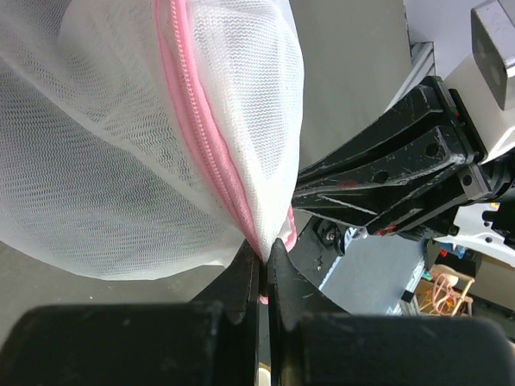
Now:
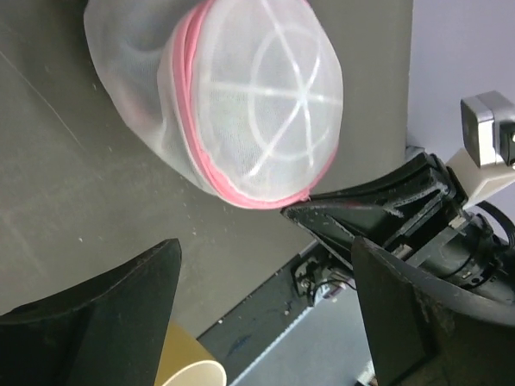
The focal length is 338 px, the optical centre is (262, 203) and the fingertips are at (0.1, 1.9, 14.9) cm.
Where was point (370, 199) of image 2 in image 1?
[366, 174]
